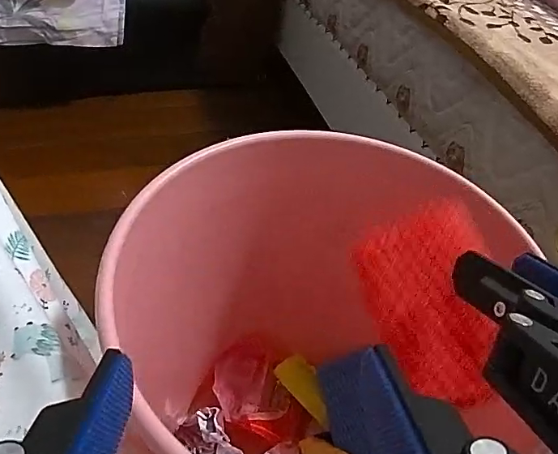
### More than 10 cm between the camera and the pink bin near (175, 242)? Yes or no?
Yes

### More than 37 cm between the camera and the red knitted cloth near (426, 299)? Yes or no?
No

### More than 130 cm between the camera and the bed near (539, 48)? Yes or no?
No

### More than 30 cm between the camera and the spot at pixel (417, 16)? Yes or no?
Yes

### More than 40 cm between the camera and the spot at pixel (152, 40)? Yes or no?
Yes

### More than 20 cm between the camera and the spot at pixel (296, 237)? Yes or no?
Yes

